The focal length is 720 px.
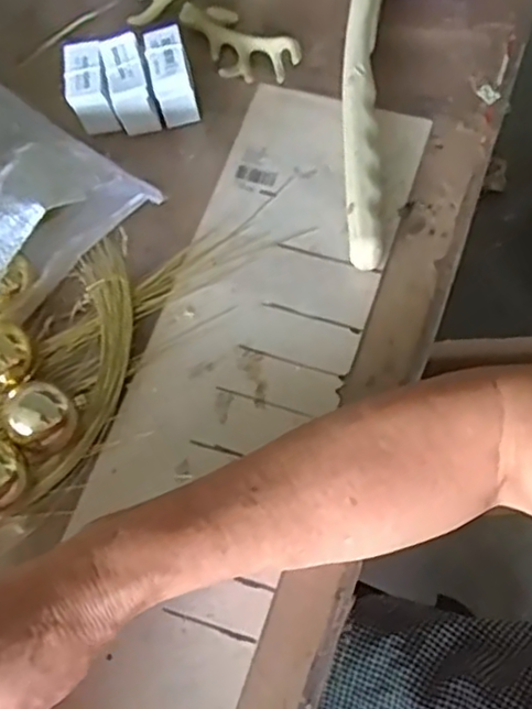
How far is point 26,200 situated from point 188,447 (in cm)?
14.4

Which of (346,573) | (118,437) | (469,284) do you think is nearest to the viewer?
(346,573)

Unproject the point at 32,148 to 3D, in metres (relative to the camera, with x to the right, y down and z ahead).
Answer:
(-0.128, -0.112, 0.430)

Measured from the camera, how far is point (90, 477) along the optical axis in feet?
1.261

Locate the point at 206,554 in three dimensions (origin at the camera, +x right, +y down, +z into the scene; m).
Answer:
(-0.025, 0.086, 0.302)

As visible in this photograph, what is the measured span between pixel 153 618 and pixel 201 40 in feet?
1.198

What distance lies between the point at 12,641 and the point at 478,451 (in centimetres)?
20.9

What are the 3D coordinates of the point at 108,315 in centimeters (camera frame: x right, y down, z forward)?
(-8.5, -1.9, 40.8)

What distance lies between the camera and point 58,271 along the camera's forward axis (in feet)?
1.371

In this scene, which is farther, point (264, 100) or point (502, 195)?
point (502, 195)

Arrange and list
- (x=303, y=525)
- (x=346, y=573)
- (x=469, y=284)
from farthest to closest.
(x=469, y=284)
(x=346, y=573)
(x=303, y=525)

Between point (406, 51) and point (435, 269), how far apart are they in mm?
162

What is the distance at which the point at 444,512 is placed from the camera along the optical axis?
12.76 inches

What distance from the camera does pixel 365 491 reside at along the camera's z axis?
1.027 feet

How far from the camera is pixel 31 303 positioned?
1.358 ft

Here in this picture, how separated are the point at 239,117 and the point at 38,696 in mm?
357

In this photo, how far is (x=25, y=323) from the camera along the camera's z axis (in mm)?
420

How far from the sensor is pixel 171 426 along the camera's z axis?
1.286 ft

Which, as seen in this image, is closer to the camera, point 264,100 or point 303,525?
point 303,525

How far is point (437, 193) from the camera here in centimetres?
43.4

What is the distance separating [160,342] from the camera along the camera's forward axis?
41.2cm

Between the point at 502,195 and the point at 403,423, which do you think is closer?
the point at 403,423

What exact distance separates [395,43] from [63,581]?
1.283ft
